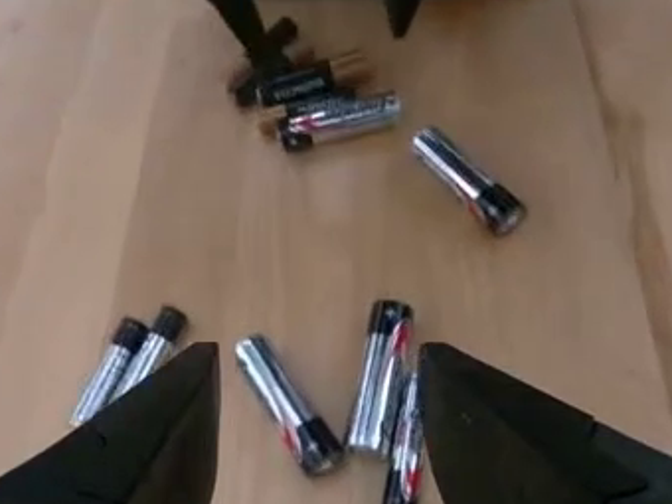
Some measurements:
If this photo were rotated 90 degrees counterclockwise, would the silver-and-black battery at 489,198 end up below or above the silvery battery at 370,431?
above
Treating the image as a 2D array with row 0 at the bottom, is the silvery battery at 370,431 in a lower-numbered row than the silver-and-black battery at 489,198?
yes
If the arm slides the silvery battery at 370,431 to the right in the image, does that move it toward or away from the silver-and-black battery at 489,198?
toward
